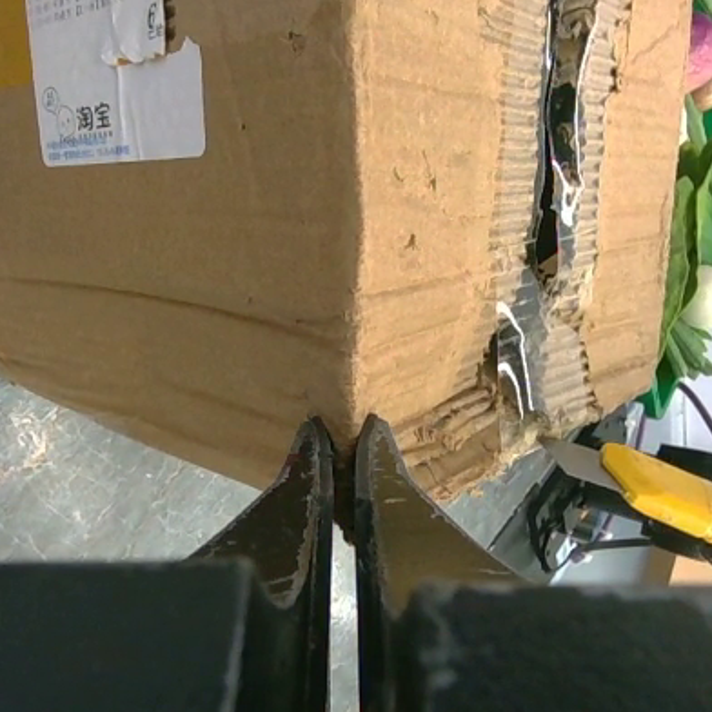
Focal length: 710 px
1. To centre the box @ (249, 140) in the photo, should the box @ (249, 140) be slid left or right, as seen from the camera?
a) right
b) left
a
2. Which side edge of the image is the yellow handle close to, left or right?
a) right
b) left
a
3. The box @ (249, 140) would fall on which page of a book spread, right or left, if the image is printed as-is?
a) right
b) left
b
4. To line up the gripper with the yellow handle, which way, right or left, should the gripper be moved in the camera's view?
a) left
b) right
b
